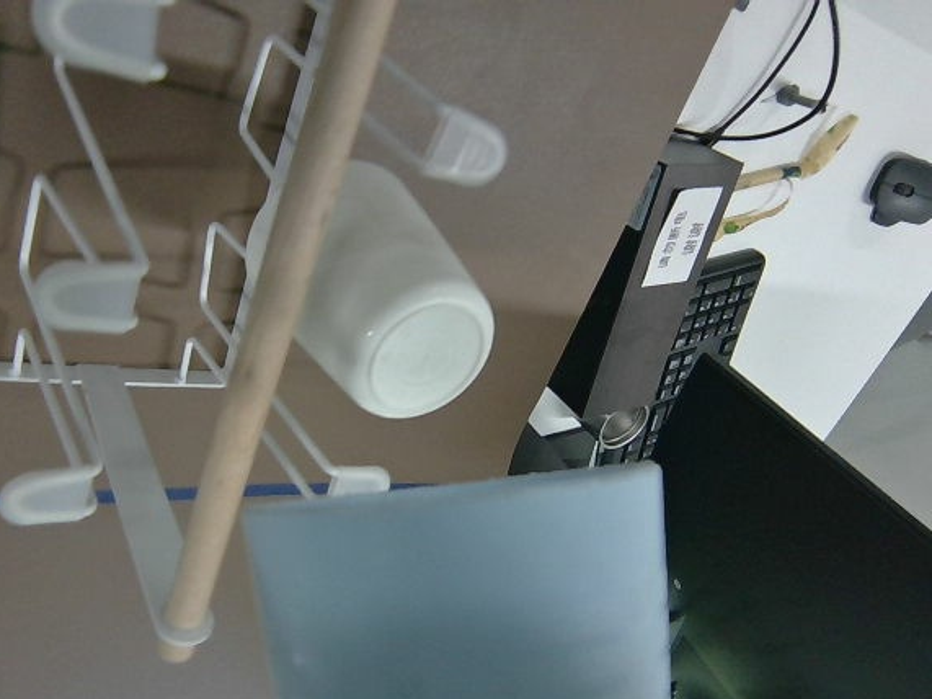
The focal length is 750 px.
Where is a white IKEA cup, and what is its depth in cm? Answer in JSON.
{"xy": [397, 322], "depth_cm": 24.0}
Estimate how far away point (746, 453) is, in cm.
53.0
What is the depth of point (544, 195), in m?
0.449
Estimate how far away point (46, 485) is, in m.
0.218
